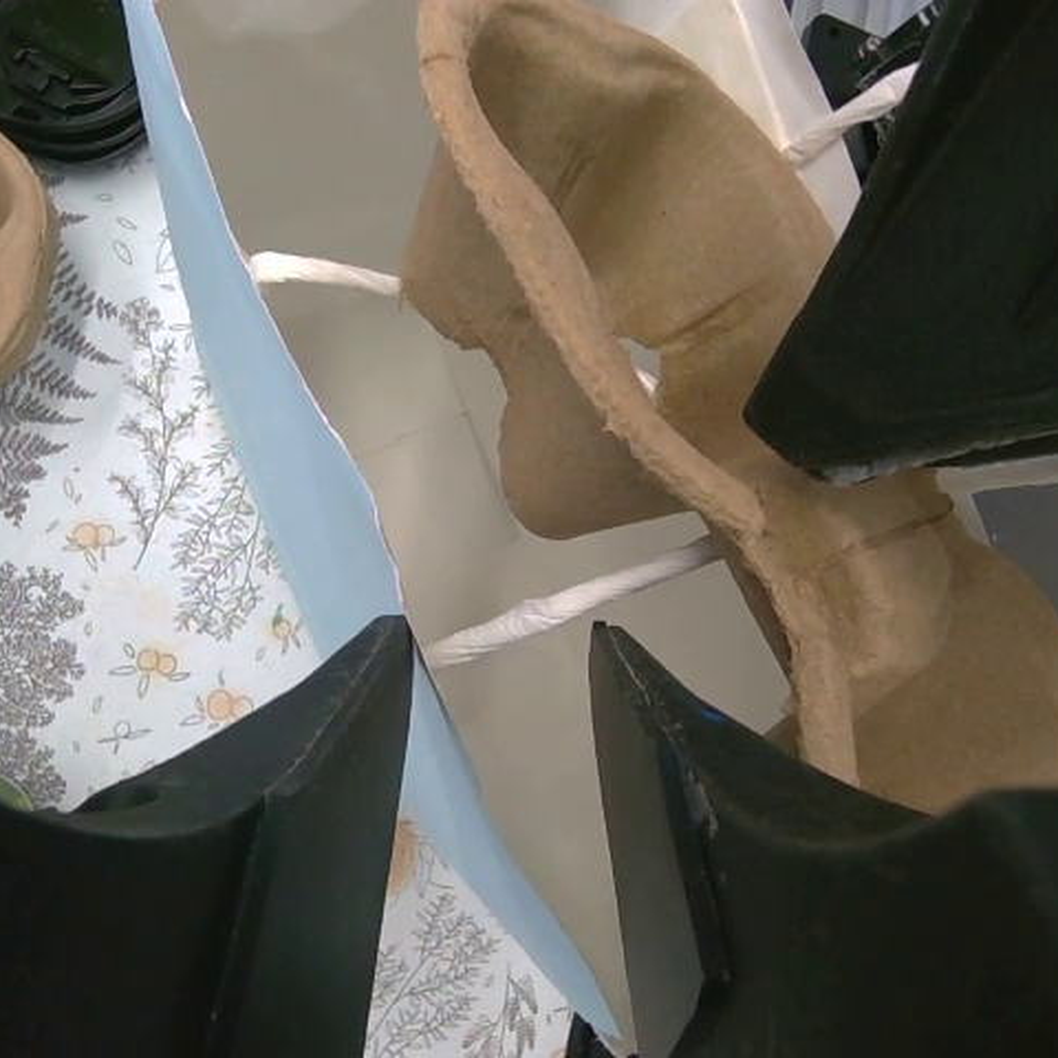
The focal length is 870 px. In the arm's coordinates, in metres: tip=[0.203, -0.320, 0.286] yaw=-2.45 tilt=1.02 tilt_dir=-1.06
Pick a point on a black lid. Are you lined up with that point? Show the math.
Black lid: at (42, 67)
Where the gripper would land if lowered vertically: (351, 640)
Error right in the picture ≈ -0.138 m
Error up in the picture ≈ 0.241 m
Picture right, in the arm's axes = (cos(yaw), sin(yaw)) = (cos(-2.45), sin(-2.45)) = (-0.770, -0.638)
Picture up, in the arm's axes = (-sin(yaw), cos(yaw)) = (0.638, -0.770)
Move = error right * picture right + error up * picture up = -0.138 * (-0.770, -0.638) + 0.241 * (0.638, -0.770) = (0.260, -0.098) m
Goal = tip + move = (0.203, -0.320) + (0.260, -0.098) = (0.463, -0.418) m
Length of the move = sqrt(0.260^2 + (-0.098)^2) = 0.278 m
Lined up (within 0.02 m)? 0.278 >= 0.02, so no
